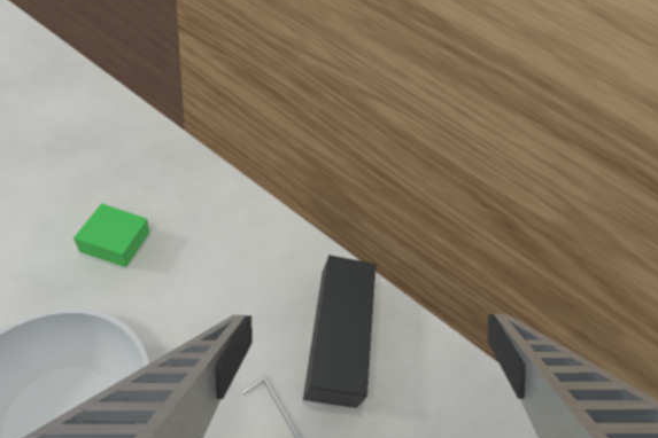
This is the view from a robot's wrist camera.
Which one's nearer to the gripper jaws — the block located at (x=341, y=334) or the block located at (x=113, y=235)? block located at (x=341, y=334)
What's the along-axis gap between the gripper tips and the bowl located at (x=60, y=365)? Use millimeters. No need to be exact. 142
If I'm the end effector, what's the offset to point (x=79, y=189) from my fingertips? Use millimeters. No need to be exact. left: 238, then up: 6, then forward: 238
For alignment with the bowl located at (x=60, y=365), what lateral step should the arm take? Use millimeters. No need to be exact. left: 197
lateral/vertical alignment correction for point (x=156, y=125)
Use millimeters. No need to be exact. left: 204, then up: 57
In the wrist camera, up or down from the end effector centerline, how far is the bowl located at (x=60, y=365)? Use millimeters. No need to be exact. down: 92
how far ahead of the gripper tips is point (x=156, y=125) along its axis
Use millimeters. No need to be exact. 307
